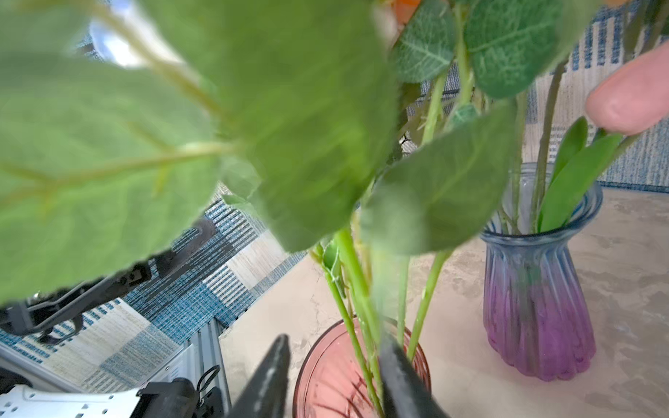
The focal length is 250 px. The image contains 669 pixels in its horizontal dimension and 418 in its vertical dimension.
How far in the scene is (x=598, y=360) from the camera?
0.910 ft

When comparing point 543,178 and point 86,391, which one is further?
point 86,391

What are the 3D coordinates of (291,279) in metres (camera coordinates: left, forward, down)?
(0.113, 0.654, 0.174)

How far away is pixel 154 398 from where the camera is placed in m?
0.344

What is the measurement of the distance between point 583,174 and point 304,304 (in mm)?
512

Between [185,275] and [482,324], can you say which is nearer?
[482,324]

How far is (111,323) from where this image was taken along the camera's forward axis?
56.9 cm

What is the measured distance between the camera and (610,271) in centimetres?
33.6

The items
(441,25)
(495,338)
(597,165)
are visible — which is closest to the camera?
(441,25)

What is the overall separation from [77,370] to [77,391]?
0.051 metres

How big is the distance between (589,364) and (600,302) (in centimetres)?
8.7

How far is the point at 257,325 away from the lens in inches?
22.74

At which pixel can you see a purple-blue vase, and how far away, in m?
(538, 290), 0.228 m

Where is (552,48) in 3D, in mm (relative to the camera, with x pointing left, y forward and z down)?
(-58, 66, -40)

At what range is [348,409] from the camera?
0.202 meters

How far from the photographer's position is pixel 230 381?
0.492m

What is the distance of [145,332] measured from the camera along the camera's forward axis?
1.994 feet

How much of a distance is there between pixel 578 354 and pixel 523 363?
5.5cm
